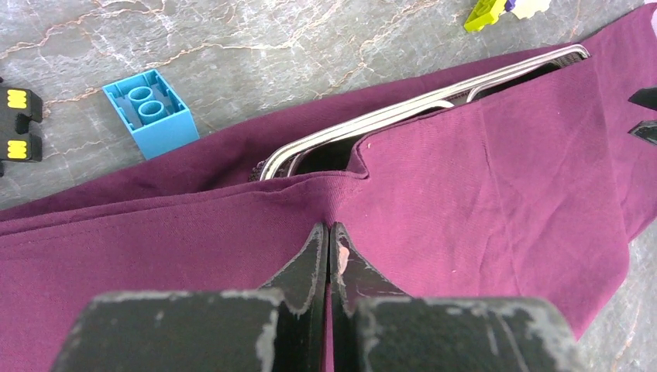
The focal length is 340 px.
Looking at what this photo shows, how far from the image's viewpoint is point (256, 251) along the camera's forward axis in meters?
0.188

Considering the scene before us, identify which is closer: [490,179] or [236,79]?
[236,79]

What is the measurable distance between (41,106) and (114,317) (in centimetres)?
20.7

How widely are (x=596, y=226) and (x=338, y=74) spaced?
1.035ft

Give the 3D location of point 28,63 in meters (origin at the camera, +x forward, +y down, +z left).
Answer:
(0.179, -0.067, 0.164)

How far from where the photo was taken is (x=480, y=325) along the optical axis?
3.2cm

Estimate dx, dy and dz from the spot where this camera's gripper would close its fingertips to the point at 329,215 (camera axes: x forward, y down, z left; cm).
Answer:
(0.9, -0.5, 0.0)

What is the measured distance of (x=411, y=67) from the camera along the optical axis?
11.92 inches

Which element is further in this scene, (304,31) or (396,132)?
(304,31)

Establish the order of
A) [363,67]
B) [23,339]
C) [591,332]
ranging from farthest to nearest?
[591,332] > [363,67] > [23,339]

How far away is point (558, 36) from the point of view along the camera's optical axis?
417 mm

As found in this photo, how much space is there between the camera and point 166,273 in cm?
18.2

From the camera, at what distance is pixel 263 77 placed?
239mm

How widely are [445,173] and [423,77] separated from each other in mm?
103

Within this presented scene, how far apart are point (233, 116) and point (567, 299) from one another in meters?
0.346

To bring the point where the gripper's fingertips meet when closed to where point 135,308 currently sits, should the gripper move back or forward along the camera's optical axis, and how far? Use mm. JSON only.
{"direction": "back", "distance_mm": 116}

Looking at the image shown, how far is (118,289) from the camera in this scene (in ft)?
0.580

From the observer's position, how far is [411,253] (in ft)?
0.806

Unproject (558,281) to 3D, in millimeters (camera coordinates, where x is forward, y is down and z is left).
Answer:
(320, 91, -217)

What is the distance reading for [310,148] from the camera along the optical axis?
0.207m

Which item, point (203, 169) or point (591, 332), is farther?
point (591, 332)

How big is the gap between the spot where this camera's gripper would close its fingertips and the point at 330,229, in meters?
0.016

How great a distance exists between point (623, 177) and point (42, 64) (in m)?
0.662

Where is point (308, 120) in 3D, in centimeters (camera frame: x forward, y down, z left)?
(24.6, -4.9, 1.8)

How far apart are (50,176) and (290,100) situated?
0.498ft

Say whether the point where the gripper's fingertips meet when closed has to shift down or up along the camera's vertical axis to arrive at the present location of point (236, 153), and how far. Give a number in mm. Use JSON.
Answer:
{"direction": "up", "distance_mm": 41}

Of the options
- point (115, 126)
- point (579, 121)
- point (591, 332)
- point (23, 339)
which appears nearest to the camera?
point (23, 339)
